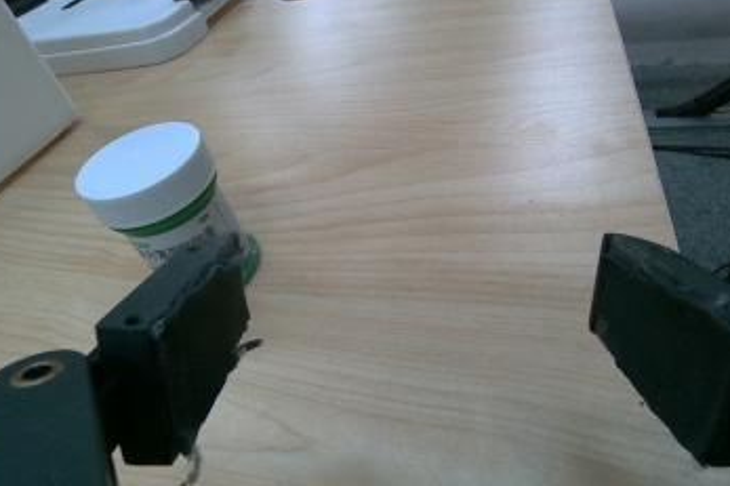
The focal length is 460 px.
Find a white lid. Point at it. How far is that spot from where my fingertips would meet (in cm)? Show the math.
Where the fingertips would meet: at (418, 259), depth: about 11.2 cm
White lid: at (148, 173), depth: about 13.3 cm
Ahead = object depth - fingertip depth = 13.3 - 11.2 = 2.1 cm
Right of the fingertips: about -7.7 cm
Down from the fingertips: about -2.4 cm
Distance = sqrt(ahead^2 + right^2 + down^2) = sqrt(2.1^2 + (-7.7)^2 + (-2.4)^2) = 8.3 cm
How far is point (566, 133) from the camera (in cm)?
19.5
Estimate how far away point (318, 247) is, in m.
0.17
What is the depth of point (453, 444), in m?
0.11
